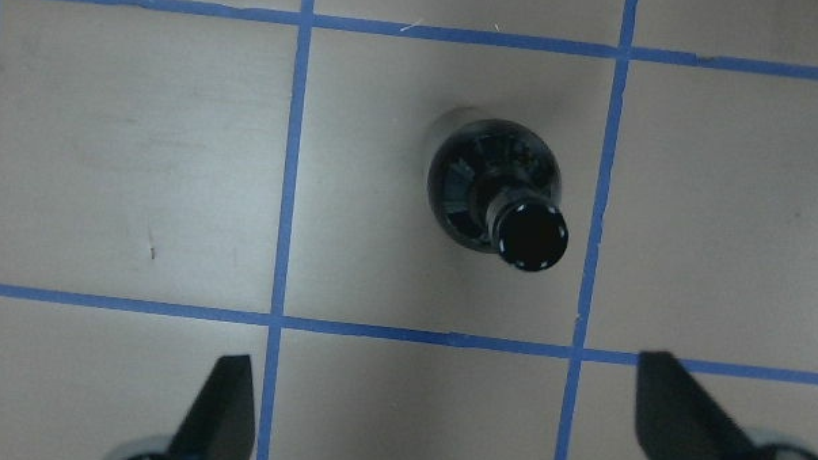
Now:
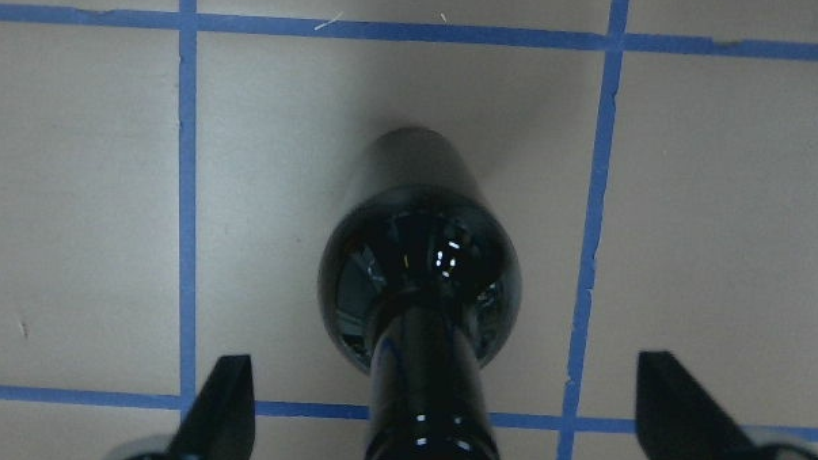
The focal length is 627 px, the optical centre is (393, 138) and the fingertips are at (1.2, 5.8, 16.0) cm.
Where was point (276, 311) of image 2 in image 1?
[352, 247]
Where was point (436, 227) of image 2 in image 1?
[508, 144]
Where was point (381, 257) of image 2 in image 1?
[471, 163]
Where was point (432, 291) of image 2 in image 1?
[514, 176]
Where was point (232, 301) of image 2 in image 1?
[319, 238]
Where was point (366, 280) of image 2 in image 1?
[462, 178]
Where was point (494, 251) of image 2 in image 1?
[548, 167]
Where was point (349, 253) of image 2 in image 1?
[448, 164]
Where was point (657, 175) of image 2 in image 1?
[652, 156]
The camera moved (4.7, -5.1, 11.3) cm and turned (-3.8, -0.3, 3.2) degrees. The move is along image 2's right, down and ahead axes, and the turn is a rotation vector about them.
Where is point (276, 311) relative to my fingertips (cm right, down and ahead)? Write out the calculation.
In image 1: (352, 247)
Lens distortion: small
With the camera's turn undone = (352, 247) rotated by (3.8, 0.3, -3.2) degrees = (361, 207)
Disparity in y = 207 - 311 = -104 px
Pixels from centre = 207 - 138 = 69 px
Depth = (focal length * move down - pixels from centre * move ahead) / disparity = (627 * (-5.1) - 69 * 11.3) / (-104) = (-3197.7 - 779.7) / (-104) = -3977.4 / (-104) = 38.2 cm
Right of the camera = (x - centre x) * depth / focal length = (276 - 393) * 38.2 / 627 = -7.1 cm
Down from the camera = (y - centre y) * depth / focal length = (311 - 138) * 38.2 / 627 = 10.5 cm
From the fingertips = (right, down, depth) - fingertips = (-7.1, 10.5, 38.2) - (1.2, 5.8, 16.0) = (-8.3, 4.7, 22.2) cm
Between the fingers? no
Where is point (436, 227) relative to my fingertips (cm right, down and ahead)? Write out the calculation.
In image 1: (508, 144)
Lens distortion: small
With the camera's turn undone = (508, 144) rotated by (3.8, 0.3, -3.2) degrees = (511, 96)
Disparity in y = 96 - 227 = -131 px
Pixels from centre = 96 - 138 = -42 px
Depth = (focal length * move down - pixels from centre * move ahead) / disparity = (627 * (-5.1) - (-42) * 11.3) / (-131) = (-3197.7 - (-474.6)) / (-131) = -2723.1 / (-131) = 20.8 cm
Right of the camera = (x - centre x) * depth / focal length = (436 - 393) * 20.8 / 627 = 1.4 cm
Down from the camera = (y - centre y) * depth / focal length = (227 - 138) * 20.8 / 627 = 3.0 cm
From the fingertips = (right, down, depth) - fingertips = (1.4, 3.0, 20.8) - (1.2, 5.8, 16.0) = (0.2, -2.8, 4.8) cm
Between the fingers? no
